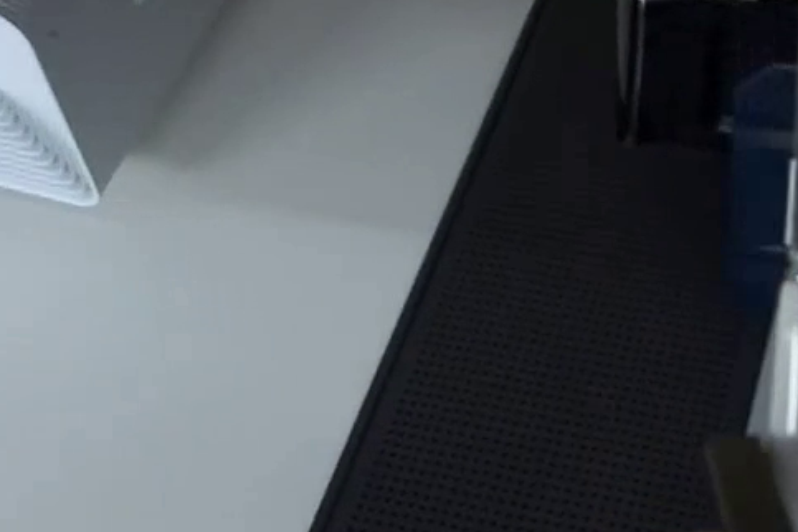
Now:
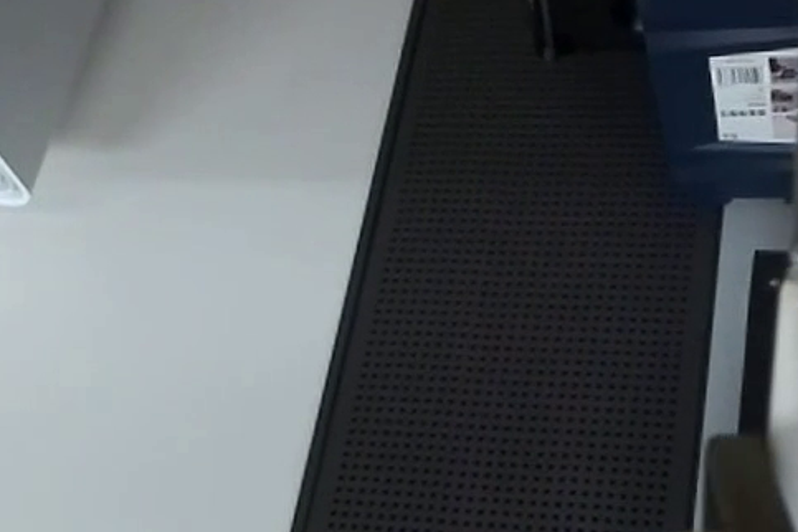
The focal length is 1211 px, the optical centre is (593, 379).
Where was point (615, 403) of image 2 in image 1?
[643, 486]
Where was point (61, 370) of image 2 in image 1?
[98, 371]
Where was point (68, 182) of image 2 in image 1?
[140, 193]
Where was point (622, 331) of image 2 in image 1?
[659, 416]
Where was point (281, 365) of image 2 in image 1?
[316, 399]
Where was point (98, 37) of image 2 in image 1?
[193, 62]
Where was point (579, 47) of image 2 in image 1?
[660, 136]
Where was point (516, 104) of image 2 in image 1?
[587, 185]
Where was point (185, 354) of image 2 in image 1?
[223, 373]
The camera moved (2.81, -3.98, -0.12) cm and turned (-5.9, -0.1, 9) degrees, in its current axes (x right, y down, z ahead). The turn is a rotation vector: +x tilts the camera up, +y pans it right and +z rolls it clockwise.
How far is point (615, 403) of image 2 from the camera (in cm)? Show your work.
In image 1: (643, 486)
Lens distortion: small
Without the rotation = (643, 486) rotated by (5.9, 0.1, -9) degrees = (651, 352)
Disparity in y = 352 - 403 = -51 px
Pixels from centre = 352 - 379 = -27 px
Depth = (focal length * move down - pixels from centre * move ahead) / disparity = (1211 * (-3.98) - (-27) * (-0.12)) / (-51) = (-4819.78 - 3.24) / (-51) = -4823.02 / (-51) = 94.6 cm
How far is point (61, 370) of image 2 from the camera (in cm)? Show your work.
In image 1: (98, 371)
Lens distortion: small
Without the rotation = (98, 371) rotated by (5.9, 0.1, -9) degrees = (94, 324)
Disparity in y = 324 - 370 = -46 px
Pixels from centre = 324 - 379 = -55 px
Depth = (focal length * move down - pixels from centre * move ahead) / disparity = (1211 * (-3.98) - (-55) * (-0.12)) / (-46) = (-4819.78 - 6.6) / (-46) = -4826.38 / (-46) = 104.9 cm
